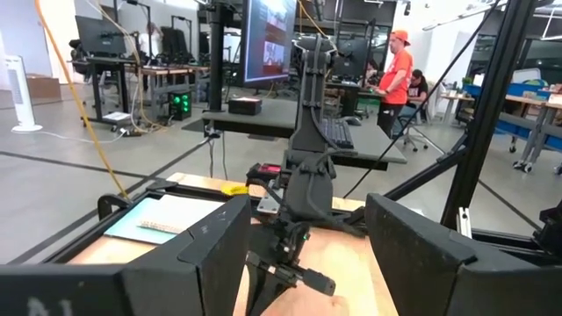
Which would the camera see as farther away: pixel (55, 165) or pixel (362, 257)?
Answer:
pixel (55, 165)
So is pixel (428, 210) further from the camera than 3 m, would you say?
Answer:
no
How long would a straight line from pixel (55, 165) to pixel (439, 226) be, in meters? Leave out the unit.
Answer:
3.71
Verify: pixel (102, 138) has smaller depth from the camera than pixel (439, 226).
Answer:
no
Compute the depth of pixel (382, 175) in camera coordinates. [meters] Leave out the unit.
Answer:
3.11
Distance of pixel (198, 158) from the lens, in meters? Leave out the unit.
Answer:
3.40
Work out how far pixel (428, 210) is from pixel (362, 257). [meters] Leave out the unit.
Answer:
2.31
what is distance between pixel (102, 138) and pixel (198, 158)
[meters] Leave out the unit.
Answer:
1.51
